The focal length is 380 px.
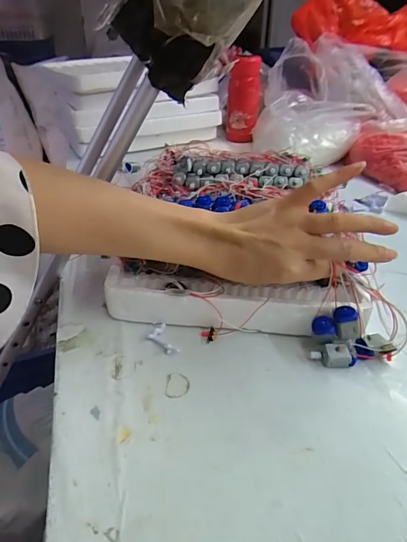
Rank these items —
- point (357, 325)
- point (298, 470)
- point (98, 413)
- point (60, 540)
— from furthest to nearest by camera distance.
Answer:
point (357, 325), point (98, 413), point (298, 470), point (60, 540)

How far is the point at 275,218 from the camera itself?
31.7 cm

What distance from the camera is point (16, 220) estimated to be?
0.946 ft

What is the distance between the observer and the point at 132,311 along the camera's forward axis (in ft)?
1.199

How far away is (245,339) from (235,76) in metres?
0.666

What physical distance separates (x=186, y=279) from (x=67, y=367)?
13.9cm

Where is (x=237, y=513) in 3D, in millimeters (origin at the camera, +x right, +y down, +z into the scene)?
(21, 149, 242)

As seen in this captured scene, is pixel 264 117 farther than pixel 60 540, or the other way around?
pixel 264 117

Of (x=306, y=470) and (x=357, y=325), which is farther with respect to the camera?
(x=357, y=325)

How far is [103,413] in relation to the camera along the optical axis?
11.65 inches

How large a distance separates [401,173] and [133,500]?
0.633 meters

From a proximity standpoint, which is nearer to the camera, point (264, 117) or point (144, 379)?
point (144, 379)

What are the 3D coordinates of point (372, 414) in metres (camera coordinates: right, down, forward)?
(0.129, 0.109, 0.300)

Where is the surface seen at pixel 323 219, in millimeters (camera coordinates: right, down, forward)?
(93, -40, 300)

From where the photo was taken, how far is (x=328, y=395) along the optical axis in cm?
31.3

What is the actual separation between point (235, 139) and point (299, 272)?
620 mm

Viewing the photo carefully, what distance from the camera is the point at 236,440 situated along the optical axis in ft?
0.919

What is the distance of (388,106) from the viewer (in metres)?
0.727

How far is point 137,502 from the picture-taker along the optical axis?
24.6cm

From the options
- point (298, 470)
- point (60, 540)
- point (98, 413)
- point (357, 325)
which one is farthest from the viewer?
point (357, 325)

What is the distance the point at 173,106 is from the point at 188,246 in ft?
1.819

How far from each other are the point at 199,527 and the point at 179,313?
170 millimetres

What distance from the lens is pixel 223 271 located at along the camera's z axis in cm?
34.1
